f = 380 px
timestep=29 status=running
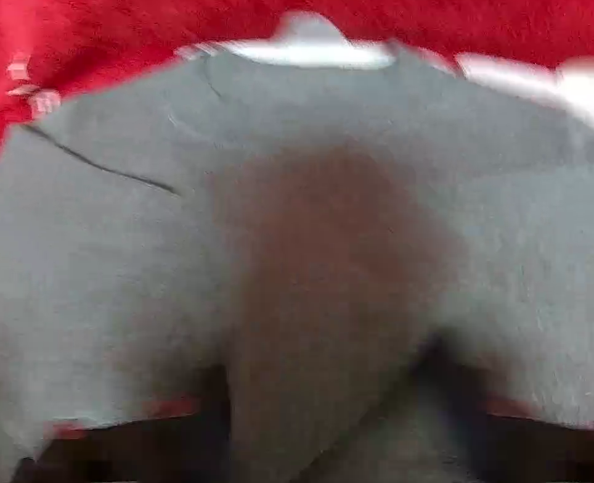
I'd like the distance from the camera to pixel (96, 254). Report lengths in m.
0.164
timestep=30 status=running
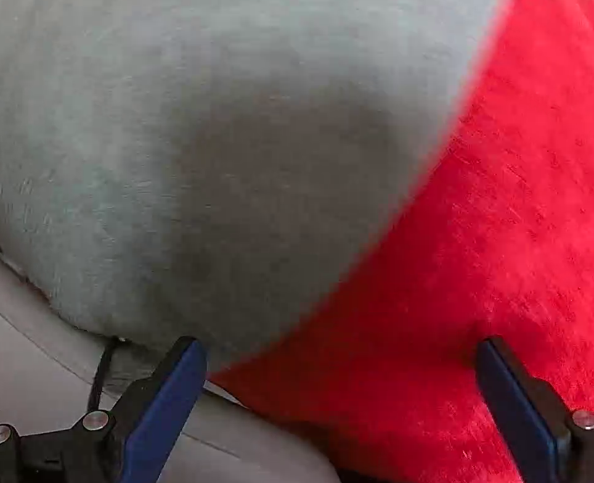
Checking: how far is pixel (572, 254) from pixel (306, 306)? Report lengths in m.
0.087
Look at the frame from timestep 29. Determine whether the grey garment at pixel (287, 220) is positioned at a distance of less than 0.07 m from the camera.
no
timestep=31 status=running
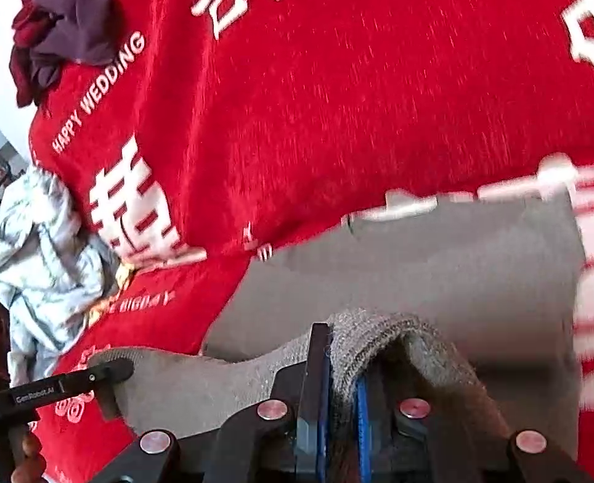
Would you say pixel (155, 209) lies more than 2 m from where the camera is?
no
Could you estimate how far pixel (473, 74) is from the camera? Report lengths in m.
0.308
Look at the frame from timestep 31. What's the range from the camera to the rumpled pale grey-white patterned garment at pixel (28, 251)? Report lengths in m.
0.747
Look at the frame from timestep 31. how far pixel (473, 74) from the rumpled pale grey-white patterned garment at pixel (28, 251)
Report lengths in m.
0.939
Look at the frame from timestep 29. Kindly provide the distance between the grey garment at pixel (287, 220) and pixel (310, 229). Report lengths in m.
0.011
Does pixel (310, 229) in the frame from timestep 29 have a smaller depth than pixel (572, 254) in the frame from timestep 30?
no
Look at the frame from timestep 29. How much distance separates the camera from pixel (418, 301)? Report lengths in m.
0.131
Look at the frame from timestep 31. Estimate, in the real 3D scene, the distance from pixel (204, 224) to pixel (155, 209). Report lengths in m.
0.126
